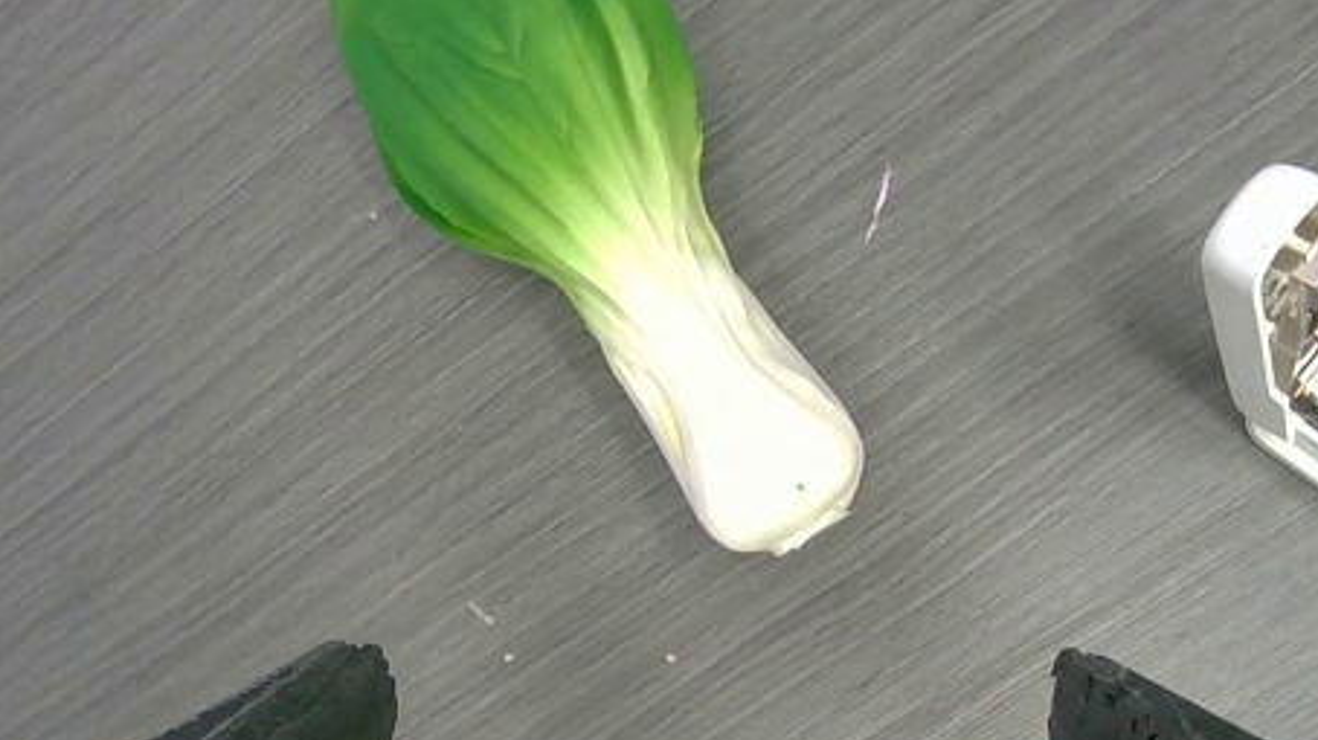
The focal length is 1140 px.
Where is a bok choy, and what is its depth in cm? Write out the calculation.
Position in the image: (512, 36)
Edge pixels: (464, 246), (701, 143)
Size in the image = sqrt((701 - 464)**2 + (246 - 143)**2) = 258 px
Real size ~ 7.8 cm
Distance from the camera = focal length * real size / size in the image = 1140 * 7.8 / 258 = 34.5 cm
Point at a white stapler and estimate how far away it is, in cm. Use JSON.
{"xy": [1278, 253], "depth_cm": 23.5}
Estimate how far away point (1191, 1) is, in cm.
34.6
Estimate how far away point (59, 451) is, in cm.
41.8
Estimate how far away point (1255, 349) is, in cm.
26.7
